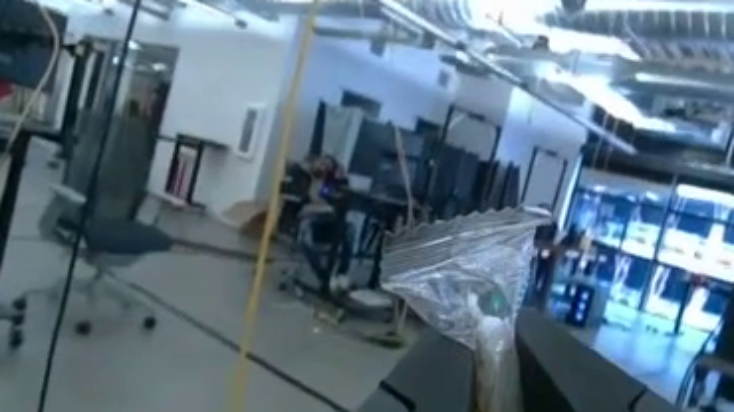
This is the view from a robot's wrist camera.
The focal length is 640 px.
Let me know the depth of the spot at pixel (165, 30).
6.003 m

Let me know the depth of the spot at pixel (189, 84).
5.948 m

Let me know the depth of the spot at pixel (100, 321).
3.445 m

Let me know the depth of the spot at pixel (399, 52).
5.691 m

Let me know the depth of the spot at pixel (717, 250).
4.610 m

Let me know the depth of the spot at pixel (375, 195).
4.902 m

